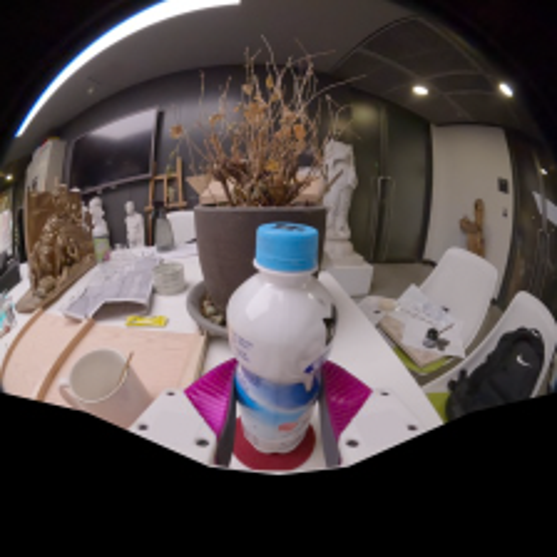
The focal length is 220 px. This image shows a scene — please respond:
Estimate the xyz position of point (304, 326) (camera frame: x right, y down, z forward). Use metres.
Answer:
(0.010, 0.021, 0.089)

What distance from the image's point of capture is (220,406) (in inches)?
3.44

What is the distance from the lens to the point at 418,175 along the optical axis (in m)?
2.724

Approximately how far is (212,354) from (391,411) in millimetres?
279

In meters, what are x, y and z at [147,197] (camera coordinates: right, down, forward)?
(-1.519, -0.917, 2.039)

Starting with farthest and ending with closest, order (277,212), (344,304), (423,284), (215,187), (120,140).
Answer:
(120,140), (423,284), (215,187), (344,304), (277,212)

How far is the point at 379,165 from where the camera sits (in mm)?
2581

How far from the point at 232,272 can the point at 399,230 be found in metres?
3.454

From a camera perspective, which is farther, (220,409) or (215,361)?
(215,361)

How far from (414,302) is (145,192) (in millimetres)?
2704

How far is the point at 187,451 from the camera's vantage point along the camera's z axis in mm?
53

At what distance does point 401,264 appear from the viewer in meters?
3.252

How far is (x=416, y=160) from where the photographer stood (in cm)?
261.4

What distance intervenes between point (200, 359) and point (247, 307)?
0.738 ft

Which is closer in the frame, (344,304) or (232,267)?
(232,267)

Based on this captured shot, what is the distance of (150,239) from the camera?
2.217 meters

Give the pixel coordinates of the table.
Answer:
(369, 359)

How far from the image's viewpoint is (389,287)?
2407 mm
